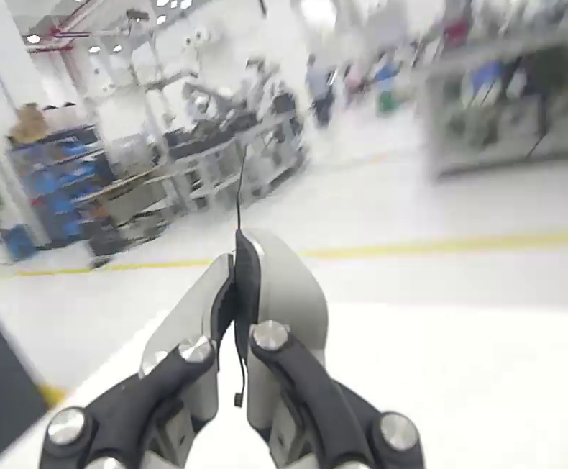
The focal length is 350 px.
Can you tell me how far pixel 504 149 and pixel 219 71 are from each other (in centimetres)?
411.2

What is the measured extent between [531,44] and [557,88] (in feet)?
1.24

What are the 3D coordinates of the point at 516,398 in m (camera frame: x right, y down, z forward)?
(0.258, 0.180, 0.404)

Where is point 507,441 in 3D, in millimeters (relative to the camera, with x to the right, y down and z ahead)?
(226, 207, 361)

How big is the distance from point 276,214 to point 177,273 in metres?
1.17

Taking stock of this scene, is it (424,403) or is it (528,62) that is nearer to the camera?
(424,403)

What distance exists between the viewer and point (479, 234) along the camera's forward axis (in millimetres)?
2115

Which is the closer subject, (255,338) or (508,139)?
(255,338)

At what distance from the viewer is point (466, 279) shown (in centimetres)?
175.9

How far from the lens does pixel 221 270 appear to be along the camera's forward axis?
118 mm

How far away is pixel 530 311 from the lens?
0.52 meters

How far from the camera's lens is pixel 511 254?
184.6 cm

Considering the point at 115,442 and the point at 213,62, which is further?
the point at 213,62

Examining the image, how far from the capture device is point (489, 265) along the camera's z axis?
5.923ft

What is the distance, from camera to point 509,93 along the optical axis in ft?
9.65

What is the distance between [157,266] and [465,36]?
3093mm

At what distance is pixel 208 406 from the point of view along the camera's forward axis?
0.280ft

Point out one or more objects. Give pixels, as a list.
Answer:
- thin black zip tie (240,190)
